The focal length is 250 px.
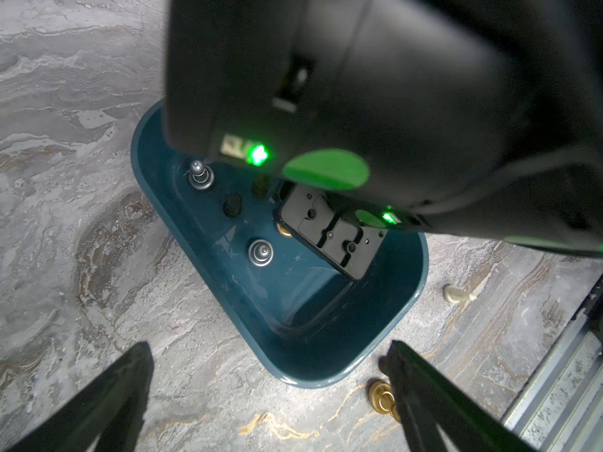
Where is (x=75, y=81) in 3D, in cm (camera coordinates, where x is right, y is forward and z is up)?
(-23.6, 23.0, 14.1)

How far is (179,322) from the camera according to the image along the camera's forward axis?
22.5 cm

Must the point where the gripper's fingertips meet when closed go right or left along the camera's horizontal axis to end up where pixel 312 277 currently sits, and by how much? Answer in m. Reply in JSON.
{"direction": "right", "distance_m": 0.021}

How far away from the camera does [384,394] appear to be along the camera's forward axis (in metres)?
0.249

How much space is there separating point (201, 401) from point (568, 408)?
37.1 cm

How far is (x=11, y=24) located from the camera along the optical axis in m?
0.222

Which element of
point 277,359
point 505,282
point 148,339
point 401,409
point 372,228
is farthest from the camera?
point 505,282

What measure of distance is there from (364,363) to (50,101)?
0.398 meters

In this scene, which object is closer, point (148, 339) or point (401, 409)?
point (401, 409)

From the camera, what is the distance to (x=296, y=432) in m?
0.237

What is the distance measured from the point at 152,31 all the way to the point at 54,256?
24.5 cm

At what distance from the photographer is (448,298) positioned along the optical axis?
0.945ft

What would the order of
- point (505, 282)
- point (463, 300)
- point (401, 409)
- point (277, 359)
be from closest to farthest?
point (401, 409), point (277, 359), point (463, 300), point (505, 282)

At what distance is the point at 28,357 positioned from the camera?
192 mm

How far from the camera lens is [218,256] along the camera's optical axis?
9.33 inches

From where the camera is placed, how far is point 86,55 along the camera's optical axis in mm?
237

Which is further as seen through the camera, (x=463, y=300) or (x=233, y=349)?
(x=463, y=300)

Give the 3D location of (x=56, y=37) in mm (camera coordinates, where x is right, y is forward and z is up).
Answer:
(-262, 232, 189)

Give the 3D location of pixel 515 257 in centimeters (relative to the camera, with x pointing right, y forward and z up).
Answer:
(24.1, 32.2, -3.2)

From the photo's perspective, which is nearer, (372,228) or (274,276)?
(372,228)

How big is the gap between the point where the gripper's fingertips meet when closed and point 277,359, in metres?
0.107

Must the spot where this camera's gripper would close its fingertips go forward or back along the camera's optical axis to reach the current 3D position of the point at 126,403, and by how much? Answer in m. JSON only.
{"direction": "back", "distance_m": 0.019}

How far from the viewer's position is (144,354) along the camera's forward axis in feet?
0.282

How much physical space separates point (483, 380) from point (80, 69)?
51.6cm

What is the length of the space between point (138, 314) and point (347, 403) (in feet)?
0.688

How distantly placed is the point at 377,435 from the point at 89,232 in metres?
0.324

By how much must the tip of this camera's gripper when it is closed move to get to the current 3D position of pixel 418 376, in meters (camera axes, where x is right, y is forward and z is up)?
(0.047, -0.013, 0.003)
